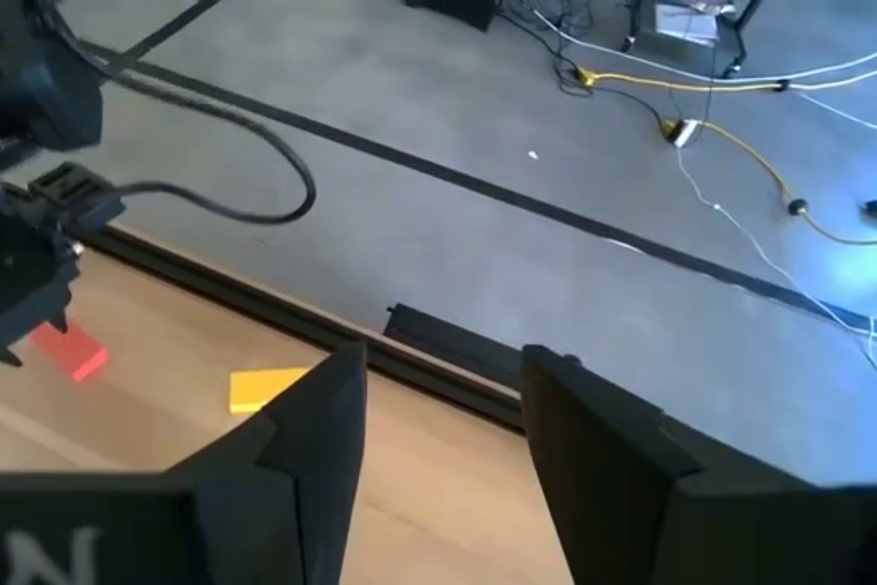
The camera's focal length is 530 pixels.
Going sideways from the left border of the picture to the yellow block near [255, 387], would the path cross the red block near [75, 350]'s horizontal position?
yes
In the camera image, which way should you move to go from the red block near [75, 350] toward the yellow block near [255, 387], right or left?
right
